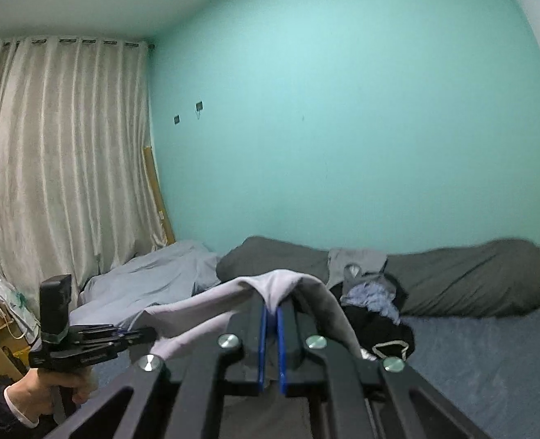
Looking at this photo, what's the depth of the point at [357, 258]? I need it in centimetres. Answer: 113.7 cm
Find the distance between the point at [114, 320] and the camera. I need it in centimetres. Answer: 95.4 cm
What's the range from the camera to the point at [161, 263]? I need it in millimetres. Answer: 1596 mm
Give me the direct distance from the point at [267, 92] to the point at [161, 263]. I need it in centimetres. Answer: 130.7 cm
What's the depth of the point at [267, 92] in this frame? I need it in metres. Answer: 1.366 m
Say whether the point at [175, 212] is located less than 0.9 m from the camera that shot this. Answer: no
